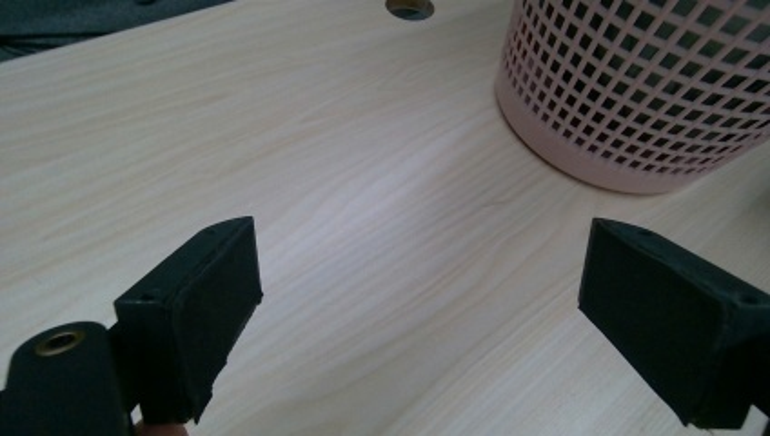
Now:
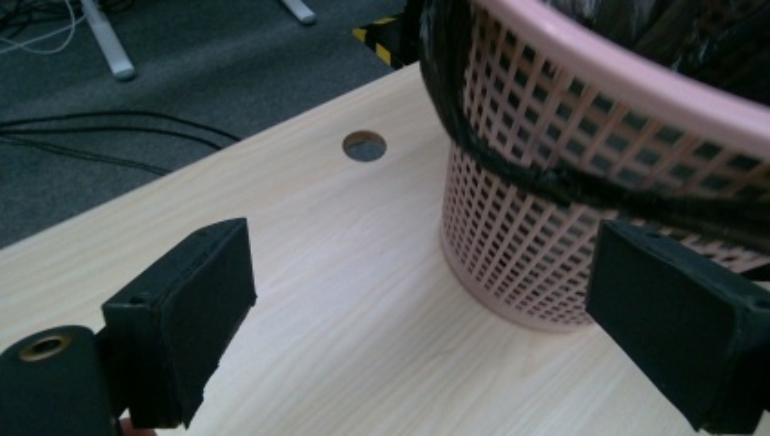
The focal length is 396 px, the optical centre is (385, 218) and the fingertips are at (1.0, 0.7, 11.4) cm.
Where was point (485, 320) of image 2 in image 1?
[546, 176]
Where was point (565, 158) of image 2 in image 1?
out of view
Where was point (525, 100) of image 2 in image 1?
out of view
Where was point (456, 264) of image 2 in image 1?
[515, 116]
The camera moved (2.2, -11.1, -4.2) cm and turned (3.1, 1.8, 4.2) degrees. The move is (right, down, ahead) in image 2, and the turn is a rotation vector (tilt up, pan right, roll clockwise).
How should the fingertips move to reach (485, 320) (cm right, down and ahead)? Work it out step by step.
Match in image 1: (546, 176)
Lens distortion: small
Without the rotation = (546, 176) rotated by (-3.1, -1.8, -4.2) degrees = (528, 187)
Shift in y = 187 - 320 = -133 px
Pixels from centre = 187 - 218 = -31 px
Depth = (focal length × move down - pixels from centre × move ahead) / shift = (396 × (-11.1) - (-31) × (-4.2)) / (-133) = (-4395.6 - 130.2) / (-133) = -4525.8 / (-133) = 34.0 cm
Right of the camera = (x - centre x) × depth / focal length = (485 - 385) × 34.0 / 396 = 8.6 cm
Down from the camera = (y - centre y) × depth / focal length = (320 - 218) × 34.0 / 396 = 8.8 cm
Offset = (right, down, depth) - fingertips = (8.6, 8.8, 34.0) - (1.0, 0.7, 11.4) = (7.6, 8.1, 22.6) cm
If I closed now, would that point be between the fingertips? no
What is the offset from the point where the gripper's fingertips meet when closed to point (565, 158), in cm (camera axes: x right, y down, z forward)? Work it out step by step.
Match in image 1: out of view, so can't triangulate
Estimated depth ≈ 16.9 cm
Right of the camera = (x - centre x) × depth / focal length = (565 - 385) × 16.9 / 396 = 7.7 cm
Down from the camera = (y - centre y) × depth / focal length = (158 - 218) × 16.9 / 396 = -2.6 cm
Offset = (right, down, depth) - fingertips = (7.7, -2.6, 16.9) - (1.0, 0.7, 11.4) = (6.7, -3.3, 5.5) cm
If I closed now, would that point be between the fingertips? no
